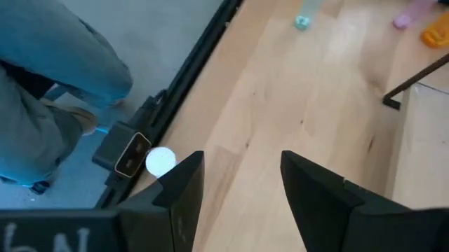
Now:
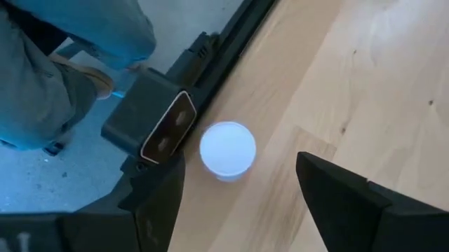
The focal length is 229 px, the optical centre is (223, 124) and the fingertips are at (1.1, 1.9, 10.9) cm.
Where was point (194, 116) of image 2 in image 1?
[149, 145]
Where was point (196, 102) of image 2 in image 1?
[151, 136]
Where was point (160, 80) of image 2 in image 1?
[124, 127]
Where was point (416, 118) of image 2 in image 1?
[292, 133]
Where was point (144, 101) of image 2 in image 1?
[116, 139]
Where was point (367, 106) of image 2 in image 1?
[262, 128]
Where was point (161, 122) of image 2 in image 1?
[127, 150]
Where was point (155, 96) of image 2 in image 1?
[121, 135]
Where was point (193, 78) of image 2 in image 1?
[148, 122]
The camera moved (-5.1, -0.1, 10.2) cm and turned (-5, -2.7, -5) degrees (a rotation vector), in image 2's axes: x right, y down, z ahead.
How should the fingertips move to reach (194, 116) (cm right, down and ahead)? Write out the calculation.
In image 1: (149, 145)
Lens distortion: small
Without the rotation = (149, 145) rotated by (5, 2.7, 5) degrees = (160, 119)
Shift in x = 160 - 194 = -34 px
Pixels from centre = 160 - 223 = -63 px
Depth = (focal length * move right - pixels from centre * move ahead) / shift = (229 * (-5.1) - (-63) * 10.2) / (-34) = (-1167.9 - (-642.6)) / (-34) = -525.3 / (-34) = 15.4 cm
Right of the camera = (x - centre x) * depth / focal length = (194 - 223) * 15.4 / 229 = -2.0 cm
Down from the camera = (y - centre y) * depth / focal length = (116 - 124) * 15.4 / 229 = -0.5 cm
From the fingertips = (right, down, depth) - fingertips = (-2.0, -0.5, 15.4) - (1.1, 1.9, 10.9) = (-3.1, -2.4, 4.5) cm
Would closing now pinch that exact spot? no
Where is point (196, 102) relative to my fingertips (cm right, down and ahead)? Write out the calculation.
In image 1: (151, 136)
Lens distortion: small
Without the rotation = (151, 136) rotated by (5, 2.7, 5) degrees = (163, 110)
Shift in x = 163 - 196 = -33 px
Pixels from centre = 163 - 223 = -60 px
Depth = (focal length * move right - pixels from centre * move ahead) / shift = (229 * (-5.1) - (-60) * 10.2) / (-33) = (-1167.9 - (-612)) / (-33) = -555.9 / (-33) = 16.8 cm
Right of the camera = (x - centre x) * depth / focal length = (196 - 223) * 16.8 / 229 = -2.0 cm
Down from the camera = (y - centre y) * depth / focal length = (102 - 124) * 16.8 / 229 = -1.6 cm
From the fingertips = (right, down, depth) - fingertips = (-2.0, -1.6, 16.8) - (1.1, 1.9, 10.9) = (-3.1, -3.5, 5.9) cm
Would closing now pinch that exact spot? no
